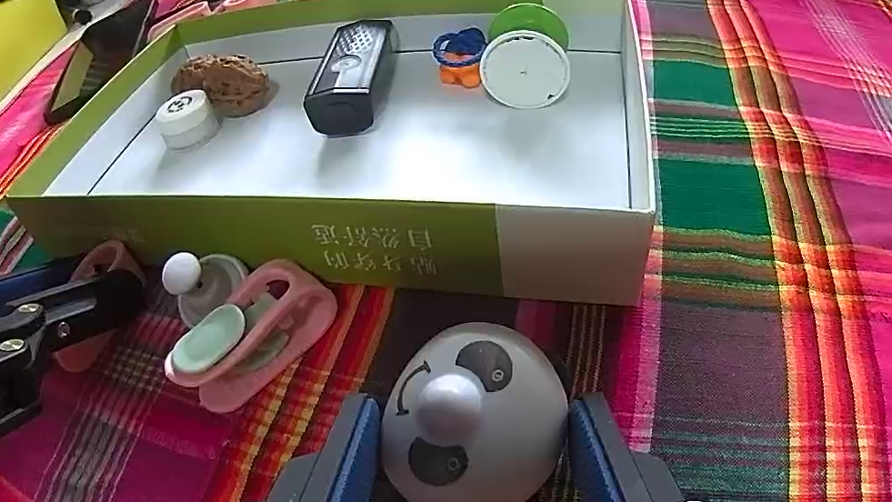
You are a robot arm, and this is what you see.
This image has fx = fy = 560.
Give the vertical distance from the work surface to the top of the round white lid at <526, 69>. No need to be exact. About 3 cm.
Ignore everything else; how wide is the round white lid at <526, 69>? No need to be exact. About 3 cm.
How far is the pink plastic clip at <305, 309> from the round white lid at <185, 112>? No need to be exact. About 13 cm.
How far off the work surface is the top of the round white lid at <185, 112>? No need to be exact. About 2 cm.
